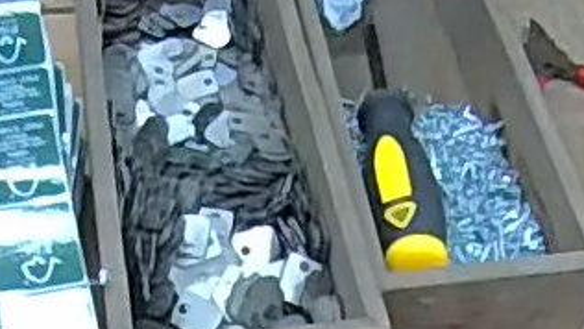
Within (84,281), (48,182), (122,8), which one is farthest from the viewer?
(122,8)

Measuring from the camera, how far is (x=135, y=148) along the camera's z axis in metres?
0.486

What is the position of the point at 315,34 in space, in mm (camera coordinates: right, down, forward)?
(11, -61, 496)

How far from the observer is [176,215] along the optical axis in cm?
43.6

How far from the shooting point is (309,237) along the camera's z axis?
44.1 centimetres

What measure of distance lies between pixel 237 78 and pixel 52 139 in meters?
0.123

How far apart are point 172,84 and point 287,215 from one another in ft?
0.372

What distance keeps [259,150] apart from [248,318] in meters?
0.098

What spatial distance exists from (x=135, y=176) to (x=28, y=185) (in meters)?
0.056

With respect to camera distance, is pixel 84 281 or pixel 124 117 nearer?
pixel 84 281

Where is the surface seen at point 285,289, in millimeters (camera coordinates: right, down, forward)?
(-3, 50, 420)

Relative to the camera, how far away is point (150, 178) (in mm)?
455

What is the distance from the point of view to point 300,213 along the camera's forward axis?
1.472 feet

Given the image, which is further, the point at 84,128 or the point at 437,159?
the point at 437,159

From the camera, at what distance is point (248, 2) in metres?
0.554

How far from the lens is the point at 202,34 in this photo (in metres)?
0.549

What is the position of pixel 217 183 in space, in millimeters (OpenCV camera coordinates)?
(-32, 8, 457)

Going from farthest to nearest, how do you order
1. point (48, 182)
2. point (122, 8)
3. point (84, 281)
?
point (122, 8)
point (48, 182)
point (84, 281)

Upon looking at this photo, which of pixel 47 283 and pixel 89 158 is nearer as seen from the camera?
pixel 47 283

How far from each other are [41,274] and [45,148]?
2.60 inches

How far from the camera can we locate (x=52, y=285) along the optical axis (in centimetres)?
38.4

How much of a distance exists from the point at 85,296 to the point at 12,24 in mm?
144

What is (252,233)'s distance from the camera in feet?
1.443
